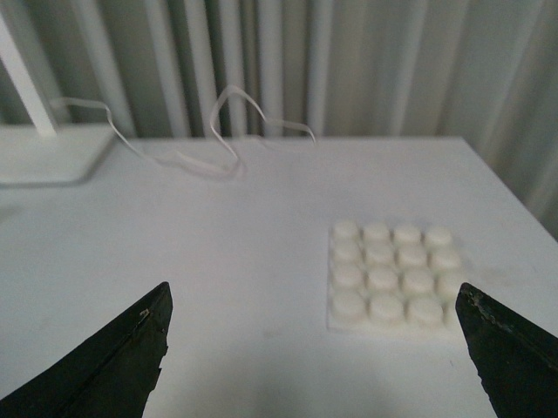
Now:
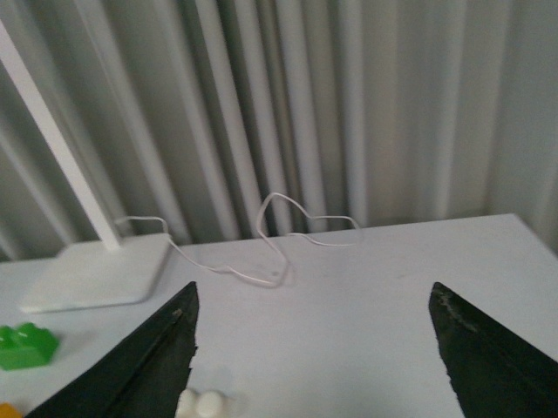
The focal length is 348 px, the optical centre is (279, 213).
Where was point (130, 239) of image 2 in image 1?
[68, 127]
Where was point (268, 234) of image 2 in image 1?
[221, 133]
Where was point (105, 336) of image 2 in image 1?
[33, 211]
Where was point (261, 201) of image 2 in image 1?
[217, 97]
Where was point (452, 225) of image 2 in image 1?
[405, 141]
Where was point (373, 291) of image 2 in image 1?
[323, 186]
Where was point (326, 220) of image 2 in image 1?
[282, 127]
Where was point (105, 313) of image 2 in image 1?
[33, 191]
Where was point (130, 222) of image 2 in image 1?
[69, 108]
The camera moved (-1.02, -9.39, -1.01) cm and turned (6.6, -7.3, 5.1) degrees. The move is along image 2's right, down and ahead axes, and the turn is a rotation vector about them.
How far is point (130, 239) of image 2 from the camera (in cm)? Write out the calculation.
Same point in image 1: (68, 127)
Lens distortion: small
Corrected for the turn = (68, 127) rotated by (-6.6, 7.3, -5.1) degrees = (123, 188)
Shift in y = 188 − 239 = -51 px
Pixels from centre = 188 − 213 = -25 px
Depth = (focal length × move down − pixels from centre × move ahead) ÷ shift = (348 × (-9.39) − (-25) × (-1.01)) ÷ (-51) = (-3267.72 − 25.25) ÷ (-51) = -3292.97 ÷ (-51) = 64.6 cm
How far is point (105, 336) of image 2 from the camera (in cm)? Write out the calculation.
Same point in image 1: (33, 211)
Lens distortion: small
Corrected for the turn = (33, 211) rotated by (-6.6, 7.3, -5.1) degrees = (95, 268)
Shift in y = 268 − 336 = -68 px
Pixels from centre = 268 − 213 = 55 px
Depth = (focal length × move down − pixels from centre × move ahead) ÷ shift = (348 × (-9.39) − 55 × (-1.01)) ÷ (-68) = (-3267.72 − (-55.55)) ÷ (-68) = -3212.17 ÷ (-68) = 47.2 cm
